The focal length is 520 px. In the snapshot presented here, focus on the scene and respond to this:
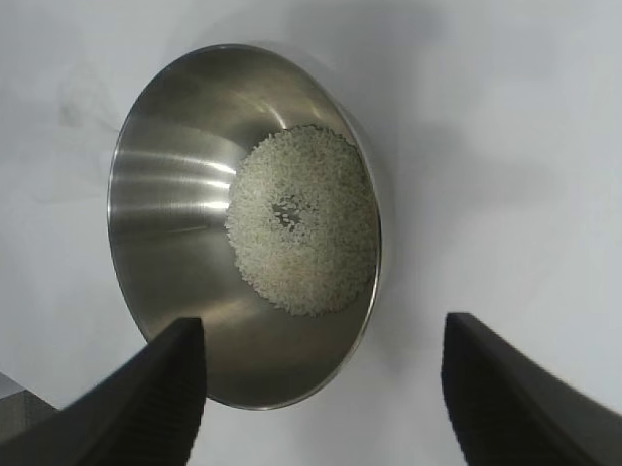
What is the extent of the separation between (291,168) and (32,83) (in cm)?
30.5

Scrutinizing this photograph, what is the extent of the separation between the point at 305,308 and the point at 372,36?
0.175 meters

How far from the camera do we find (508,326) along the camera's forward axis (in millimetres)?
278

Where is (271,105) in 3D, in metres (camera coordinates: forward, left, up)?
(0.328, 0.025, 0.082)

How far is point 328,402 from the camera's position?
1.104ft

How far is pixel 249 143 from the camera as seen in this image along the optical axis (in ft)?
1.148

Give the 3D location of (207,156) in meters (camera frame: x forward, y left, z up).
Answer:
(0.341, 0.069, 0.051)

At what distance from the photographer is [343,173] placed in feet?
1.053

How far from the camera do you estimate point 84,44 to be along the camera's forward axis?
451 millimetres

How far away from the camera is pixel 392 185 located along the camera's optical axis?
12.18 inches

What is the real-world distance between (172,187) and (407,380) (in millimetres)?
188

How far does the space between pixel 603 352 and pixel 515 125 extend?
122mm

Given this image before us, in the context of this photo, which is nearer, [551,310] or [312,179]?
[551,310]

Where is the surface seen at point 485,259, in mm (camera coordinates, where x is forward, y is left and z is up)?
(283, -95, -14)

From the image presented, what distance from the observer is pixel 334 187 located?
325mm

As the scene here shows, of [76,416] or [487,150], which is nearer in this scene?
[76,416]

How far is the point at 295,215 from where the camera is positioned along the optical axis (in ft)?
1.117

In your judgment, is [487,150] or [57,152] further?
[57,152]

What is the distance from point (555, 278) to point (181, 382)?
22.2 centimetres

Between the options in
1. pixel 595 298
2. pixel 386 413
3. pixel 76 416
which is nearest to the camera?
pixel 76 416

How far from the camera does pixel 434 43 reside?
0.966 feet

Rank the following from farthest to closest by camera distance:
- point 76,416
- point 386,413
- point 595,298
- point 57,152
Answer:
point 57,152
point 386,413
point 595,298
point 76,416

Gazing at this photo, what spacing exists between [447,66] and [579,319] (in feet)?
0.498
